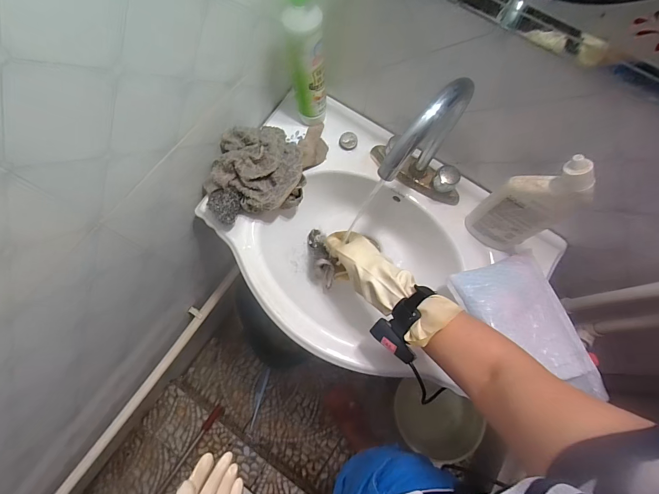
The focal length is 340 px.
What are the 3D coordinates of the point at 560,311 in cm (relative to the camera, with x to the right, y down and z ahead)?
(37.3, 10.5, 54.4)

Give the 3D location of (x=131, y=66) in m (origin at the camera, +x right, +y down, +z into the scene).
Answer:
(-0.218, -0.199, 0.371)

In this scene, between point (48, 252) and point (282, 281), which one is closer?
point (48, 252)

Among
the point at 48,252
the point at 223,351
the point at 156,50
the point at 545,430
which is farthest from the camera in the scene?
the point at 223,351

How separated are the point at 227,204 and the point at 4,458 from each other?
57.9 cm

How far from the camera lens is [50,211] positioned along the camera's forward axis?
39.1 cm

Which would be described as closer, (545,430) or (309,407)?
(545,430)

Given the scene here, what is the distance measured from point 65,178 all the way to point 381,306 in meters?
0.423

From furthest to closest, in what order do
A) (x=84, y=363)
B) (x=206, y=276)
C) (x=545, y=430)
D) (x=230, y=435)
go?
(x=230, y=435), (x=206, y=276), (x=84, y=363), (x=545, y=430)

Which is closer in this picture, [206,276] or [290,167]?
[290,167]

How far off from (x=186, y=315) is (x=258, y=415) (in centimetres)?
50.4

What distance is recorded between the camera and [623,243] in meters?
0.565

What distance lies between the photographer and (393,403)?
3.746ft

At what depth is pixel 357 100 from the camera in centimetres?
64.2

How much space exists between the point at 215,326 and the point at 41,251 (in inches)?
34.40

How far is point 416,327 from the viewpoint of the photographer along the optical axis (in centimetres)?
42.9

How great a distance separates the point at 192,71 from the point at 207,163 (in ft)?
0.584

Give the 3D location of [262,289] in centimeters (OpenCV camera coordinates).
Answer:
(-11.4, 7.2, 57.3)

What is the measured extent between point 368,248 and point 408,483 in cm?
33.4

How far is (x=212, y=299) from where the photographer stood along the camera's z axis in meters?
0.930

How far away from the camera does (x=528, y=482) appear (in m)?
0.228

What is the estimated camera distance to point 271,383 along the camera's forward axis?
1.214m

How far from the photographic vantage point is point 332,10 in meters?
0.484
